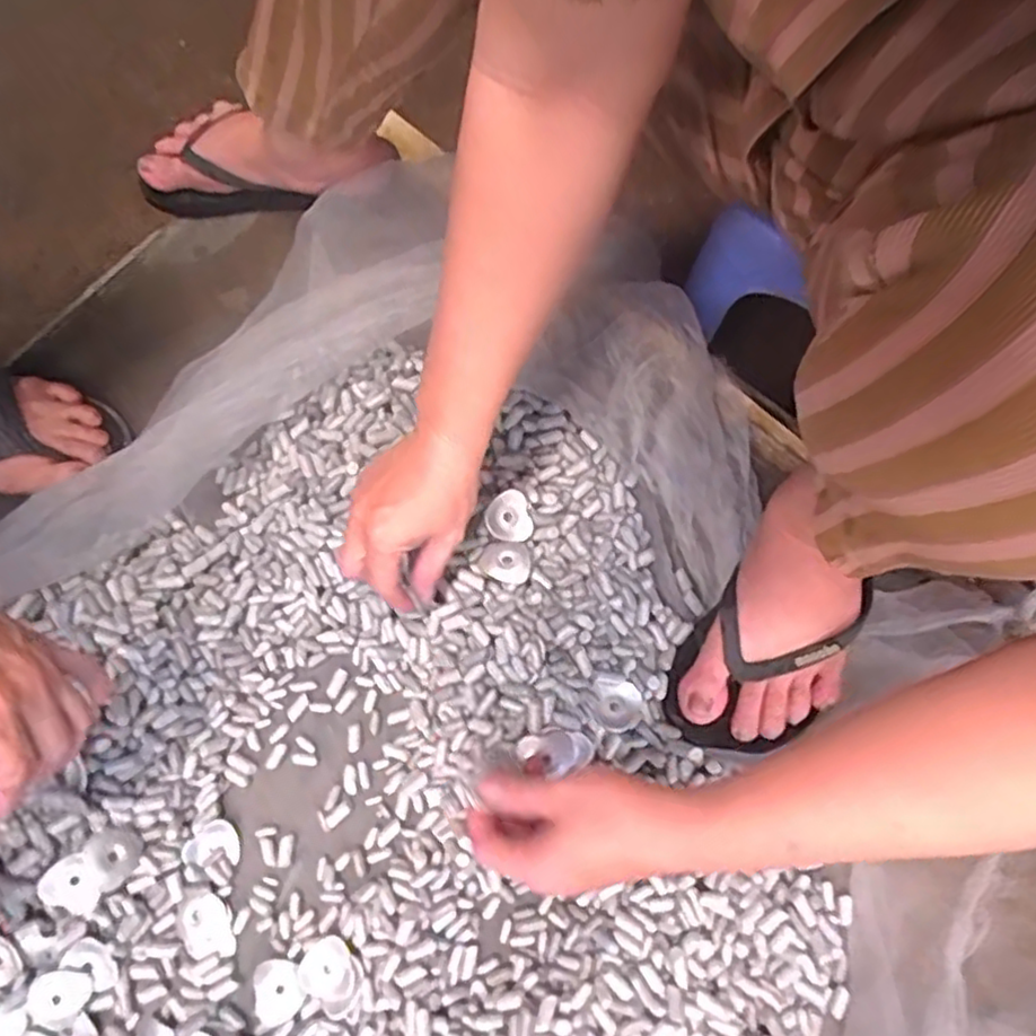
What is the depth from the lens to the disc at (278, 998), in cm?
48.7
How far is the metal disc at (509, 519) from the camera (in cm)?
54.1
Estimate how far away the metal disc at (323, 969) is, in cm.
48.3
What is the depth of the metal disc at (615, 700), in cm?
51.6
